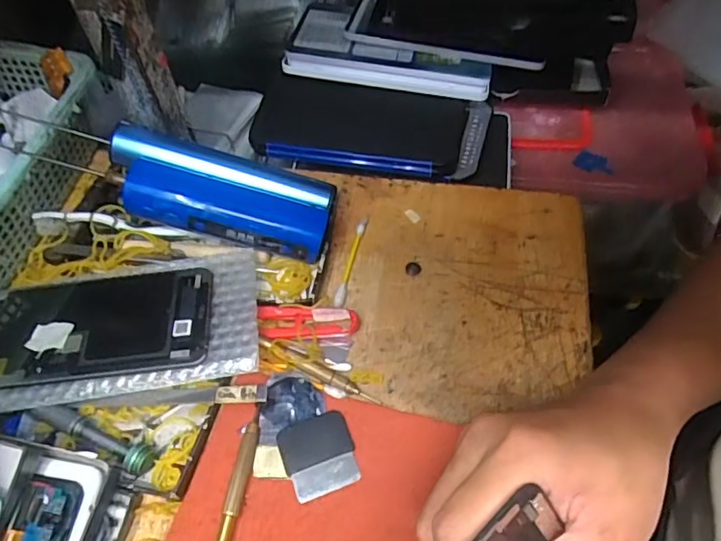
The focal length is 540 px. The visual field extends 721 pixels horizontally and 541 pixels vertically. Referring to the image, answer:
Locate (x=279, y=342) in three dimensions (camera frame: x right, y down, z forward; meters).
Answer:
(-0.050, 0.044, 0.336)

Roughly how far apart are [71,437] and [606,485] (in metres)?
0.275

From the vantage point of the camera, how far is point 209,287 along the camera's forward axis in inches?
13.55

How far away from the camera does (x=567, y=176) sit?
0.447 meters

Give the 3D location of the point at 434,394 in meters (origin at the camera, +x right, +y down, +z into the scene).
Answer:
(0.044, 0.074, 0.323)

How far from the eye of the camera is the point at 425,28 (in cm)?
45.1

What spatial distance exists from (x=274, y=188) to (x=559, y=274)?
201mm

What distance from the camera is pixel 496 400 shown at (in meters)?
0.320

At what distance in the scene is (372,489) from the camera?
0.956 ft

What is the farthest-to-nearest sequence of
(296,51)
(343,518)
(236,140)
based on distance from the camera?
(236,140) → (296,51) → (343,518)

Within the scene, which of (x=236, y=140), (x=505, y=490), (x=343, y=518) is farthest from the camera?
(x=236, y=140)

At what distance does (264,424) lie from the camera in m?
0.311

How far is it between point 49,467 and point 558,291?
12.30 inches

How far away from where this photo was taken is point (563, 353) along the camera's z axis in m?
0.333

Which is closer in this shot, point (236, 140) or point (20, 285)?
point (20, 285)

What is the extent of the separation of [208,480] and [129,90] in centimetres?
24.3

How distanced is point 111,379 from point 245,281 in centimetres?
9.6

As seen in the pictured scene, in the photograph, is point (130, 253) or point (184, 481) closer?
point (184, 481)

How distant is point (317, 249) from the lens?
0.359 meters

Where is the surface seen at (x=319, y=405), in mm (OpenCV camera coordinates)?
(-24, 79, 317)

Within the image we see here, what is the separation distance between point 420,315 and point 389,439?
0.280 feet

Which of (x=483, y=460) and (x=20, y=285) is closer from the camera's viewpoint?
(x=483, y=460)

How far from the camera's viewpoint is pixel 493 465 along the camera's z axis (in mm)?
222
